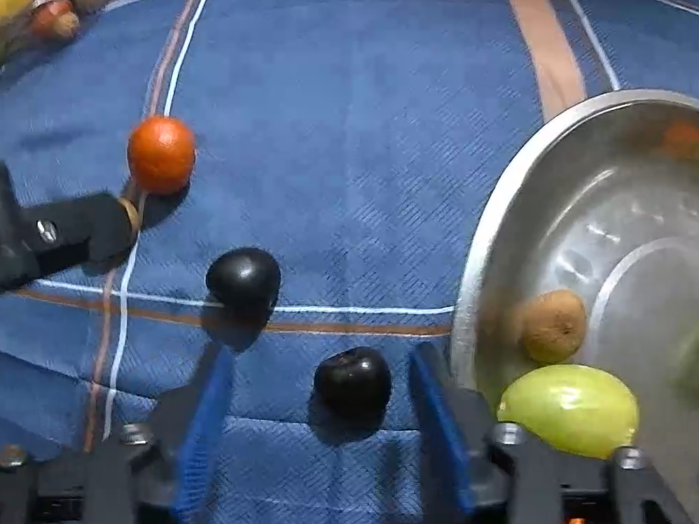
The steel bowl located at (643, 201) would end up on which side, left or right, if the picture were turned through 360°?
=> right
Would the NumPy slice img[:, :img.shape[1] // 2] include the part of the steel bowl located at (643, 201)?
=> no
